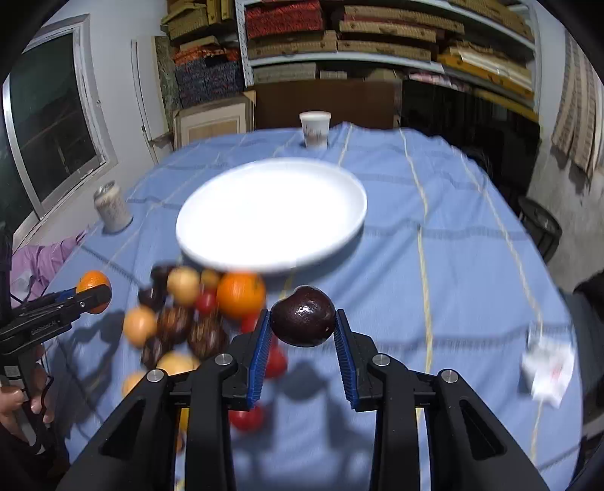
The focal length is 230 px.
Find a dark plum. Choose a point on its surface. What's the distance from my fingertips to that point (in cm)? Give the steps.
Where the fingertips would meet: at (305, 321), depth: about 12.9 cm
Dark plum: at (302, 316), depth: about 10.6 cm
Forward = object depth - fingertip depth = 10.6 - 12.9 = -2.3 cm
Right of the fingertips: about -0.1 cm
Down from the fingertips: about -0.9 cm
Total distance = sqrt(forward^2 + right^2 + down^2) = sqrt((-2.3)^2 + (-0.1)^2 + (-0.9)^2) = 2.5 cm
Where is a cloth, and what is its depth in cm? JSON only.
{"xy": [453, 264], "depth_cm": 23.5}
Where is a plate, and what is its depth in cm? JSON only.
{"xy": [272, 215], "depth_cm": 31.9}
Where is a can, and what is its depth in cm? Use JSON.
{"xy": [111, 207], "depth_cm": 31.2}
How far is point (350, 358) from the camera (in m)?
0.08
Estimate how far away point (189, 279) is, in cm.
21.1
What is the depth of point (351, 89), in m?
1.03
